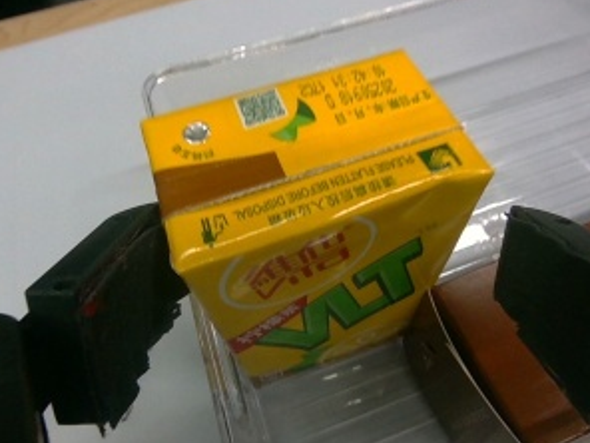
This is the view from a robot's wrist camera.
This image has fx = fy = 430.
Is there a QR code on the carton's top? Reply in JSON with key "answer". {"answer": "yes"}
What's the as-the-crow-flies distance from the surface at <196, 272> to the yellow drink box at <317, 216>? No need to be exact. ~1 in
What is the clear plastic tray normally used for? It is used for holding and organizing items.
Tell me how far into the scene the yellow drink box at <317, 216> sits, measured from the camera. No need to be exact. ~3 in
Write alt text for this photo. A yellow VLT drink carton stands in a clear plastic tray between two dark gripper fingers.
